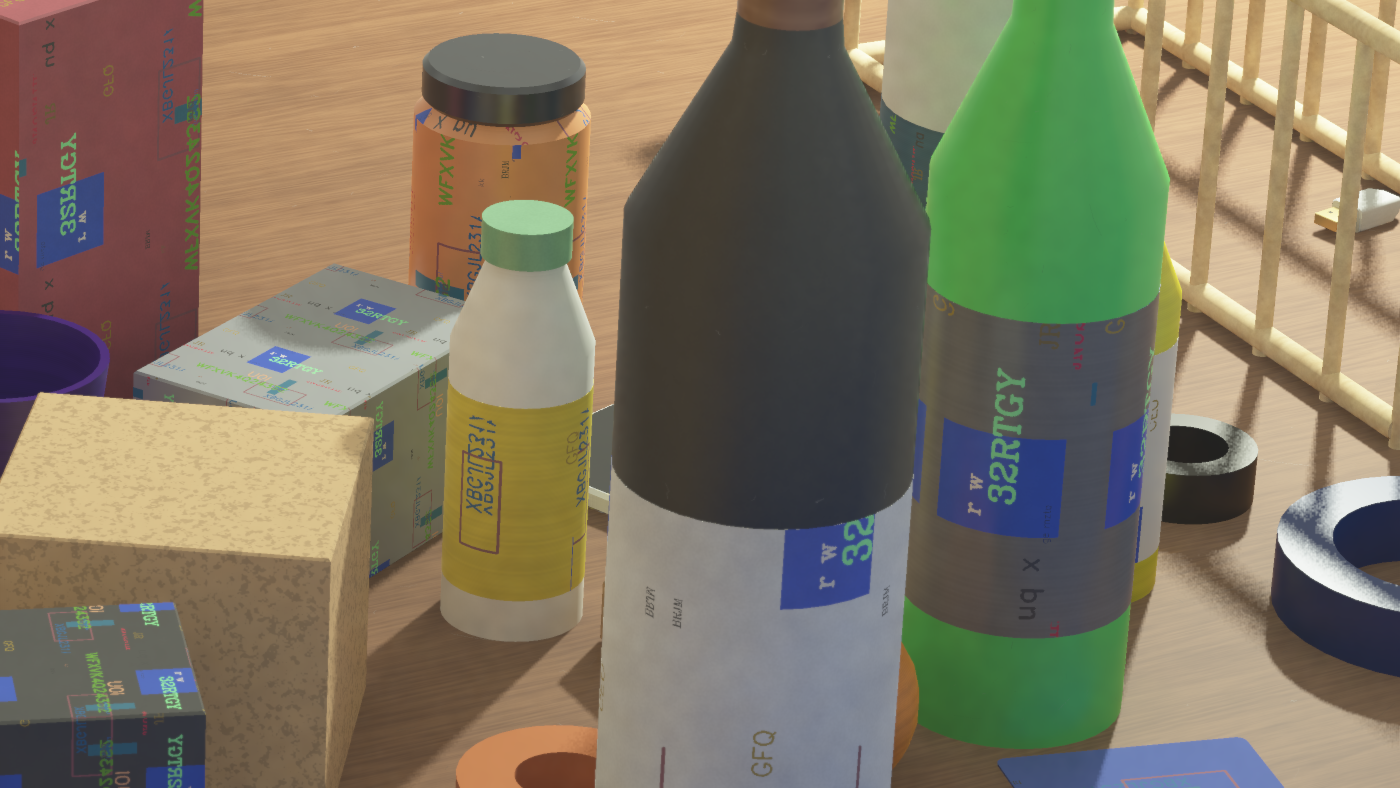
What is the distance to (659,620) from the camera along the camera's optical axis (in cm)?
160.3

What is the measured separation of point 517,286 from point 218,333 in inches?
5.46

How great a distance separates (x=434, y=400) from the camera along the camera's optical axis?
6.223 feet

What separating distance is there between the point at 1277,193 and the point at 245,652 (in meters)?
0.54

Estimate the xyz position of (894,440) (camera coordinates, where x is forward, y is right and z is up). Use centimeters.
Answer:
(159.0, 5.6, -1.3)

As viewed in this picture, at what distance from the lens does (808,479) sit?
5.169 ft

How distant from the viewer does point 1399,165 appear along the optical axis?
2.26m

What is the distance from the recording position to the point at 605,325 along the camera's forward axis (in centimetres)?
209.8

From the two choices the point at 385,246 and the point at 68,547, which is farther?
the point at 385,246

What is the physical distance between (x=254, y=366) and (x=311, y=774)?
0.693 ft

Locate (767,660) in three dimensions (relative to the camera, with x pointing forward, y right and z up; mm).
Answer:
(1597, 19, -76)

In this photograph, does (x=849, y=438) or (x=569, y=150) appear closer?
(x=849, y=438)

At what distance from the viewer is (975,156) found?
173.5 cm

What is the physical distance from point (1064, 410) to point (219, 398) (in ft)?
0.96

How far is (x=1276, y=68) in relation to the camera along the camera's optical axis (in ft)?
7.84

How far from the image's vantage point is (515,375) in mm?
1813

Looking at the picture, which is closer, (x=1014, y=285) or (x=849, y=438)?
(x=849, y=438)
